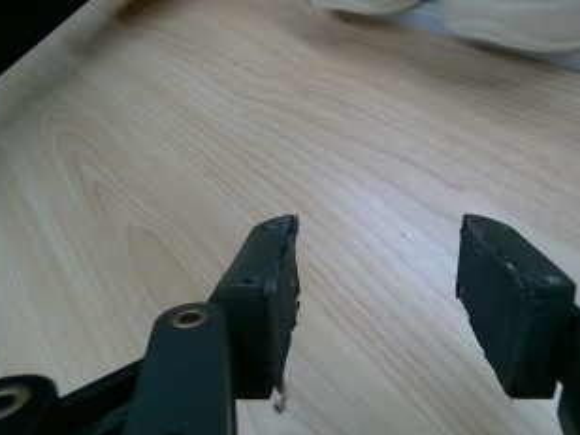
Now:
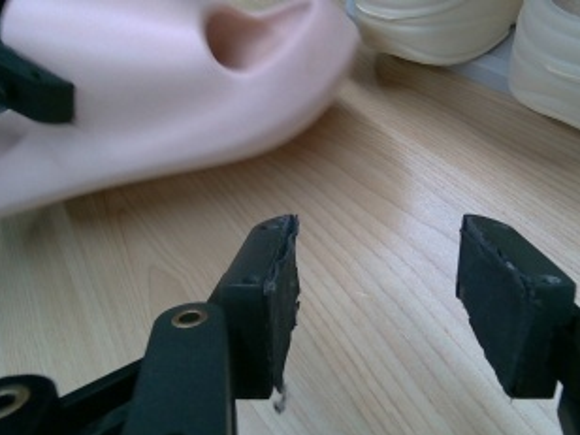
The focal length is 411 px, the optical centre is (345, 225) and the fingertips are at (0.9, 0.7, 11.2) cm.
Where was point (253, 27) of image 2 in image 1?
out of view
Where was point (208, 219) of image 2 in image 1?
[181, 178]
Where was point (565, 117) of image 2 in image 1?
[491, 36]
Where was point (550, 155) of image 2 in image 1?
[485, 80]
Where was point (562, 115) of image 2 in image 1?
[488, 34]
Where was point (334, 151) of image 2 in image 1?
[293, 103]
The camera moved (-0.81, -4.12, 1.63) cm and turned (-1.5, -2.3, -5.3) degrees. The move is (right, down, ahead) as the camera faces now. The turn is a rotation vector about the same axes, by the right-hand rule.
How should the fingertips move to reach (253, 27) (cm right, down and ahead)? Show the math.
Same point in image 1: out of view, so can't triangulate
Depth: about 19.3 cm
Right of the camera = (x - centre x) * depth / focal length = (253 - 345) * 19.3 / 411 = -4.3 cm
Down from the camera = (y - centre y) * depth / focal length = (27 - 225) * 19.3 / 411 = -9.3 cm
From the fingertips = (right, down, depth) - fingertips = (-4.3, -9.3, 19.3) - (0.9, 0.7, 11.2) = (-5.2, -10.0, 8.1) cm
Is that point where the fingertips would close? no
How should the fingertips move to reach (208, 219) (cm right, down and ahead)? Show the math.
Same point in image 1: (181, 178)
Lens distortion: small
Corrected for the turn = (181, 178) rotated by (1.5, 2.3, 5.3) degrees = (205, 154)
Shift in y = 154 - 219 = -65 px
Pixels from centre = 154 - 225 = -71 px
Depth = (focal length * move down - pixels from centre * move ahead) / shift = (411 * (-4.12) - (-71) * 1.63) / (-65) = (-1693.32 - (-115.73)) / (-65) = -1577.59 / (-65) = 24.3 cm
Right of the camera = (x - centre x) * depth / focal length = (208 - 345) * 24.3 / 411 = -8.1 cm
Down from the camera = (y - centre y) * depth / focal length = (219 - 225) * 24.3 / 411 = -0.4 cm
From the fingertips = (right, down, depth) - fingertips = (-8.1, -0.4, 24.3) - (0.9, 0.7, 11.2) = (-9.0, -1.1, 13.1) cm
Is that point where the fingertips would close? no
